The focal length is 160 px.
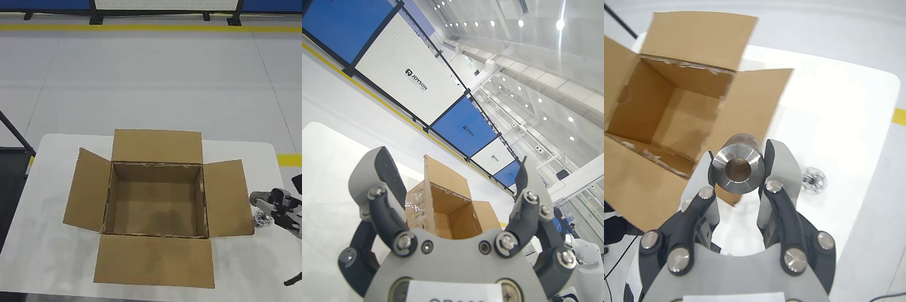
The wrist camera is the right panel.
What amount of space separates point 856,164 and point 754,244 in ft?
1.033

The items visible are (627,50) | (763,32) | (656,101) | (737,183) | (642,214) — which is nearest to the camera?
(737,183)

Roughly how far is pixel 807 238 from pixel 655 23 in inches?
22.33

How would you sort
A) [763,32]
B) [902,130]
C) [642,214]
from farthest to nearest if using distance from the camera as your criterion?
1. [763,32]
2. [902,130]
3. [642,214]

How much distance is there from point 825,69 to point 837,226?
0.412 meters

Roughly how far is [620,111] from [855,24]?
1.600 meters

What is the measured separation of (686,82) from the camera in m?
0.449

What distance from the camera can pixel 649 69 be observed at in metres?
0.419

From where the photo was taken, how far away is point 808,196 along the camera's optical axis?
0.394 meters

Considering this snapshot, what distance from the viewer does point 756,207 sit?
41.2 centimetres

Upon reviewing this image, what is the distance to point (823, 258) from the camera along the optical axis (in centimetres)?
6.4

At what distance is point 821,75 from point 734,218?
1.515ft

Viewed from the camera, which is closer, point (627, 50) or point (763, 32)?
point (627, 50)

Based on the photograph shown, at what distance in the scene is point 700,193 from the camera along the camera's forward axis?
8.5 centimetres

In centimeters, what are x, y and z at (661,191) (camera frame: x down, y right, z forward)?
(7.7, -17.4, 28.5)

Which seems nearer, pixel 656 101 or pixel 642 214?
pixel 642 214

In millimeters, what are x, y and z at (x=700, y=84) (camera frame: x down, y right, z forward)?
(-188, -156, 429)

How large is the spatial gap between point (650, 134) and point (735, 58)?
390mm

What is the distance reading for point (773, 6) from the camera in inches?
50.92

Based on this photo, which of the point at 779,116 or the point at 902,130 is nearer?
the point at 779,116

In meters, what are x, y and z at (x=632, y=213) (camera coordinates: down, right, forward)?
(0.120, -0.234, 0.285)

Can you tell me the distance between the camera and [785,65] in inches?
18.48

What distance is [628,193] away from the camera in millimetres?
296
